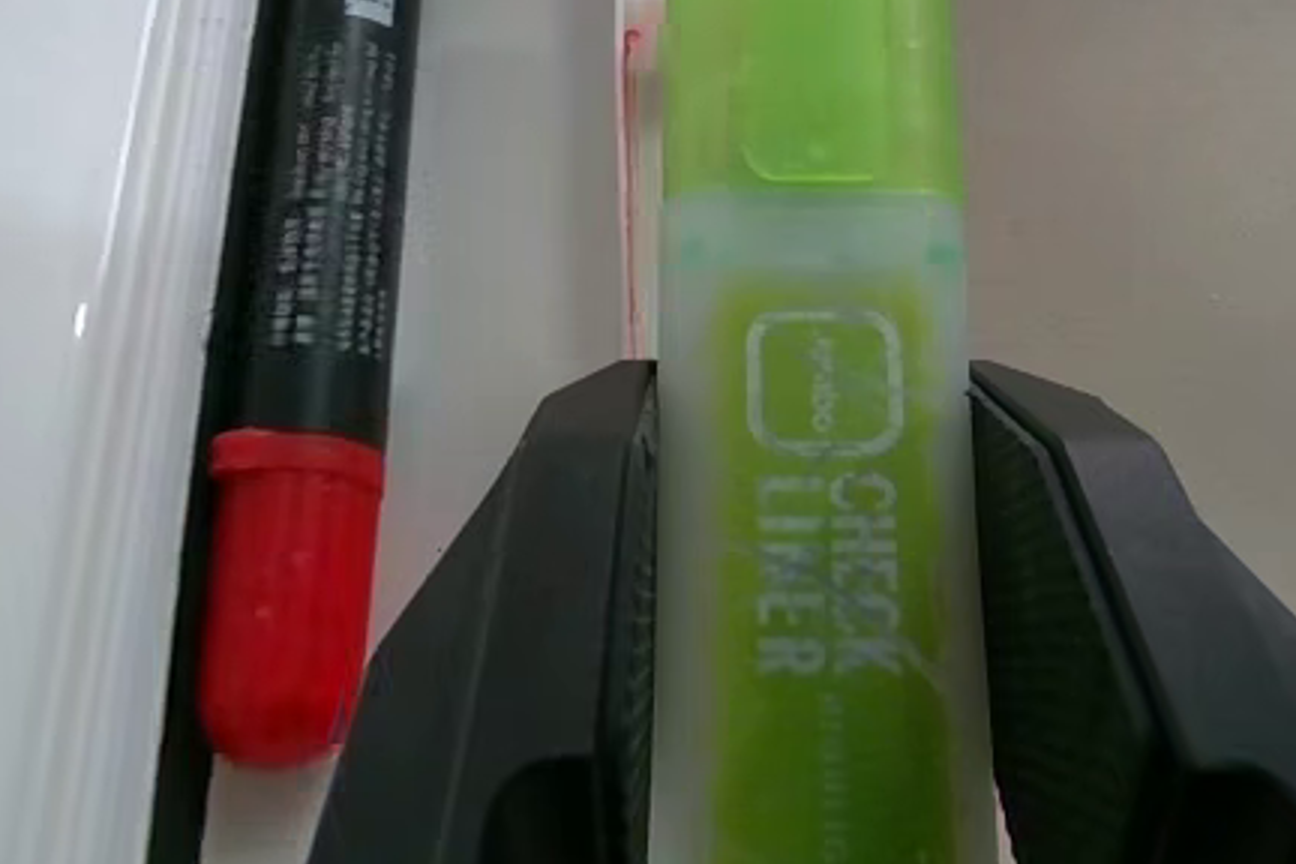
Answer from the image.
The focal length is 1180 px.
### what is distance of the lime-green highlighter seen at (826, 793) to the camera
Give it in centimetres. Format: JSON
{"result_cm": 7.9}

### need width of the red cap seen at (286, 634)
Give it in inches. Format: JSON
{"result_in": 0.7}

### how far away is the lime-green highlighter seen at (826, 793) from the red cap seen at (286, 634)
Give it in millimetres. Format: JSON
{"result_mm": 74}

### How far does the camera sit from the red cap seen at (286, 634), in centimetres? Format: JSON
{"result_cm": 12.9}

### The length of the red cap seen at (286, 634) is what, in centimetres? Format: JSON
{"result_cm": 3.7}

